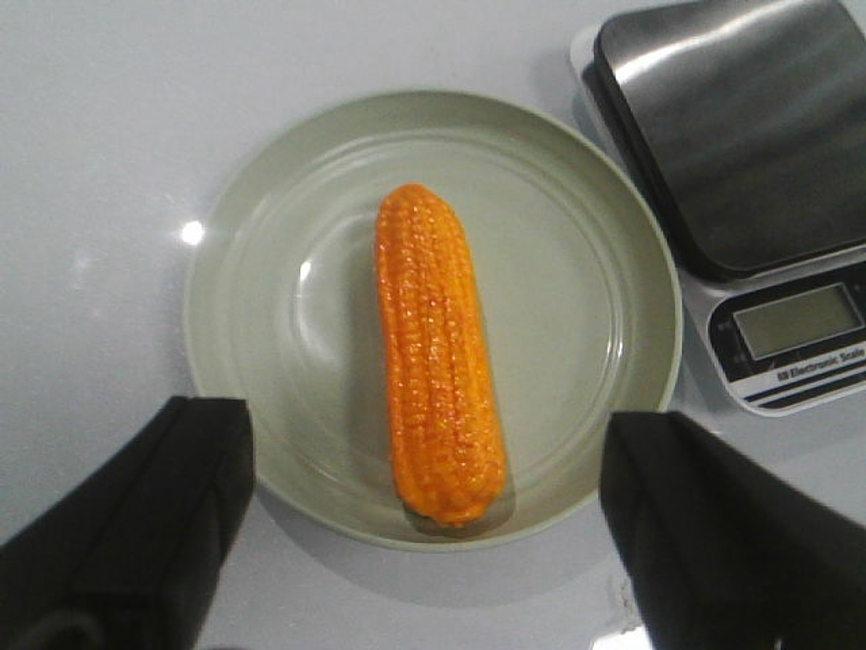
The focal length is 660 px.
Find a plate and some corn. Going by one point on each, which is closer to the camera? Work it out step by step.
Plate: at (578, 287), depth ≈ 29.5 cm
Corn: at (443, 420), depth ≈ 23.2 cm
Compare the depths: 23.2 < 29.5
Answer: corn
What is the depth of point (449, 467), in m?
0.227
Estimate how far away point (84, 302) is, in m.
0.282
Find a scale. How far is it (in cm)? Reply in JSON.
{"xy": [728, 102], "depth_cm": 30.2}
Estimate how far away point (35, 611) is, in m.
0.067
